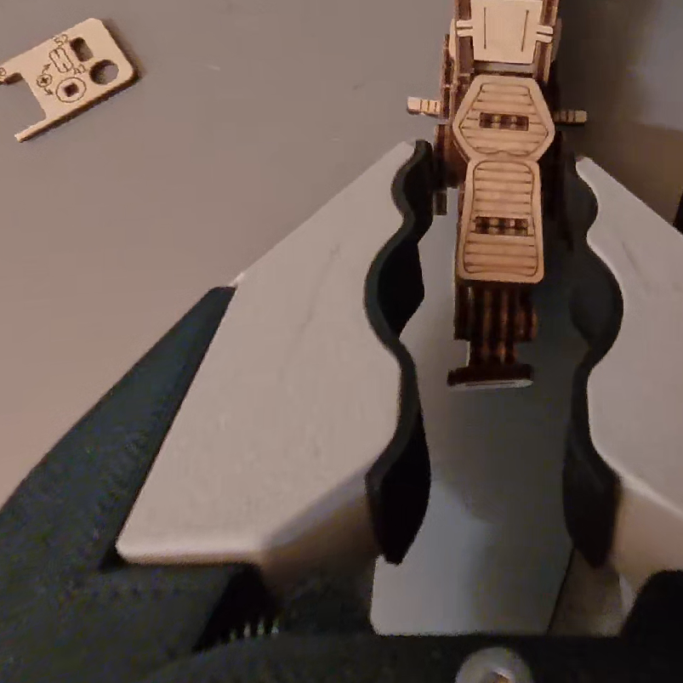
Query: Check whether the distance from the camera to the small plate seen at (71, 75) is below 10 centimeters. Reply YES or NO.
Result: NO.
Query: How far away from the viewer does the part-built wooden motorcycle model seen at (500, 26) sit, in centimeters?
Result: Approximately 12.1 centimeters.
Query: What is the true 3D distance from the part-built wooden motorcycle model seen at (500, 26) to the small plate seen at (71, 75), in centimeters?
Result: Approximately 11.9 centimeters.
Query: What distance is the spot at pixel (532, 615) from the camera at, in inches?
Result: Approximately 6.0 inches.
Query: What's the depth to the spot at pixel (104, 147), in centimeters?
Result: Approximately 18.7 centimeters.
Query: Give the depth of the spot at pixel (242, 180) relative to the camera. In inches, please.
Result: Approximately 7.1 inches.
